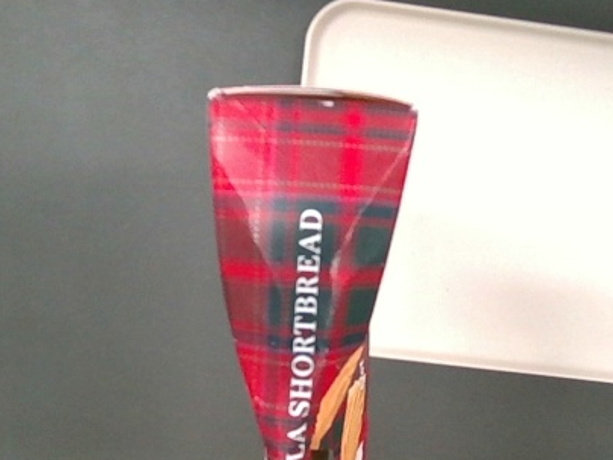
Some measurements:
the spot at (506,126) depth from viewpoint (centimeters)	44.8
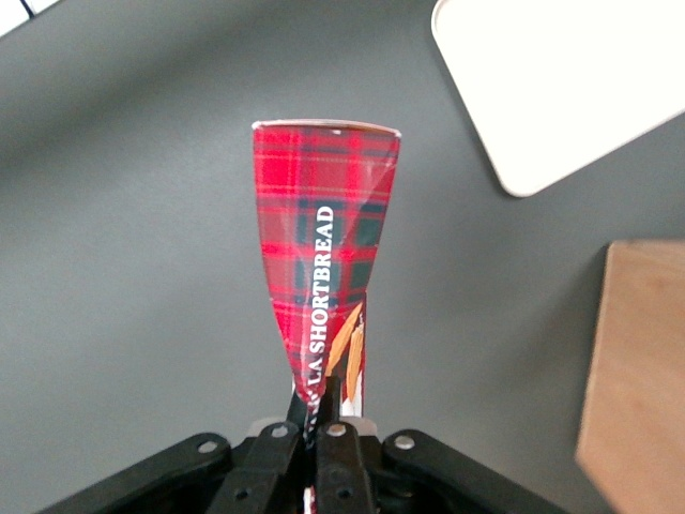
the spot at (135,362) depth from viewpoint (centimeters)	59.5
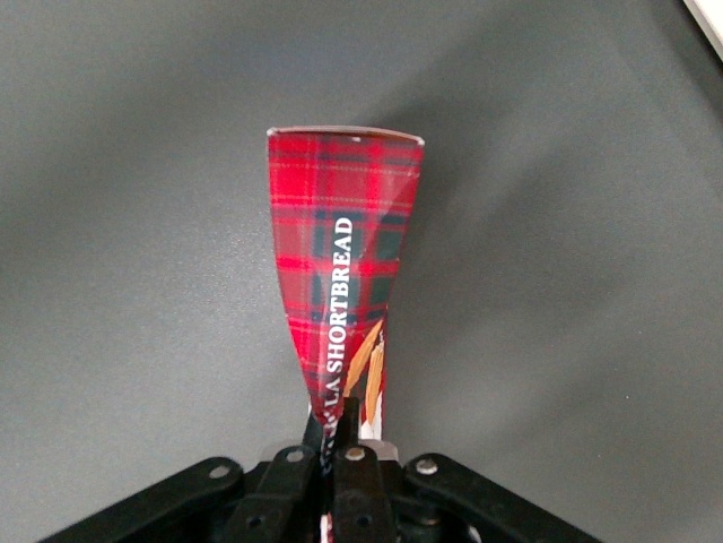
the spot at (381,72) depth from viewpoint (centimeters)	20.9
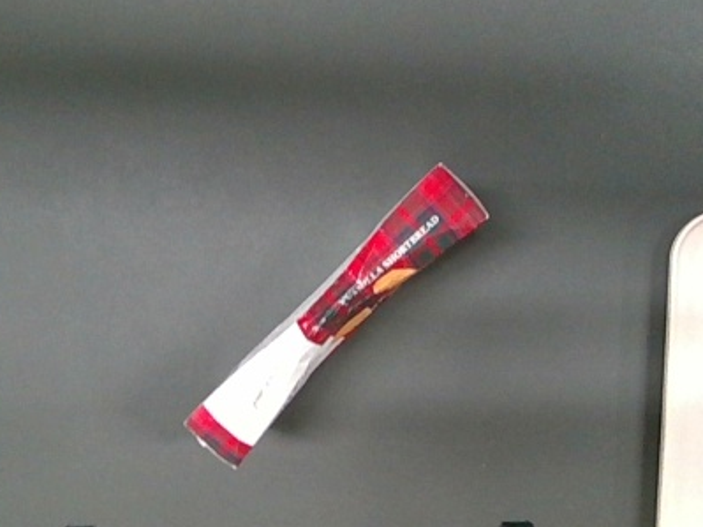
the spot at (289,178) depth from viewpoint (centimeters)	48.3
